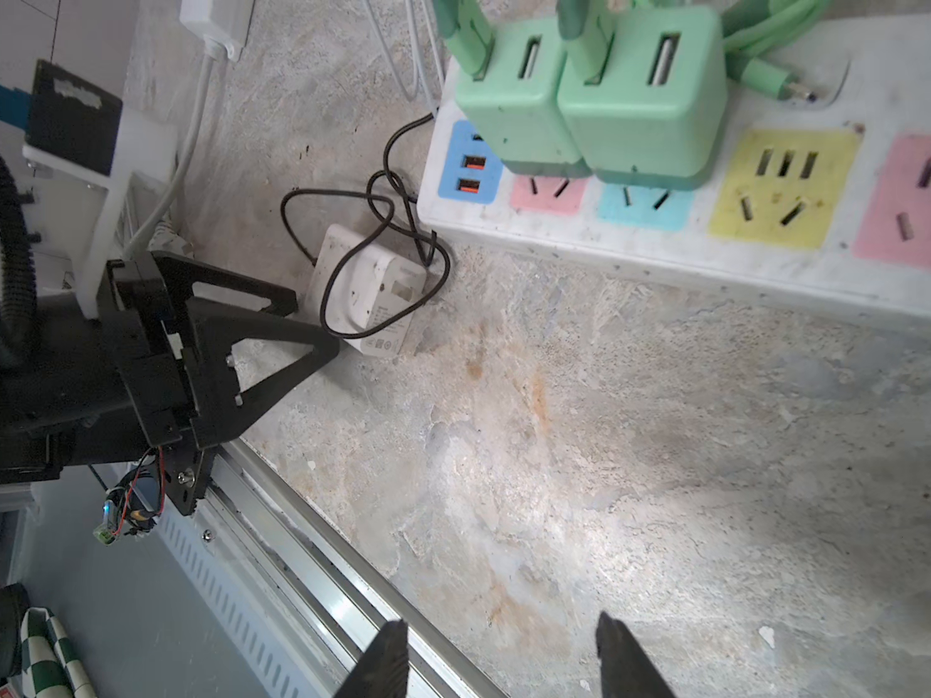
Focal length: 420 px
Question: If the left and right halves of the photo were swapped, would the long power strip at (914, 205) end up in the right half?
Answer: no

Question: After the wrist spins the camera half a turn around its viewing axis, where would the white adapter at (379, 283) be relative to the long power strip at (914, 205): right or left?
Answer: right

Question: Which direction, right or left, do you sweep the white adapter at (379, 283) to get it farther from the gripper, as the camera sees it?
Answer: left

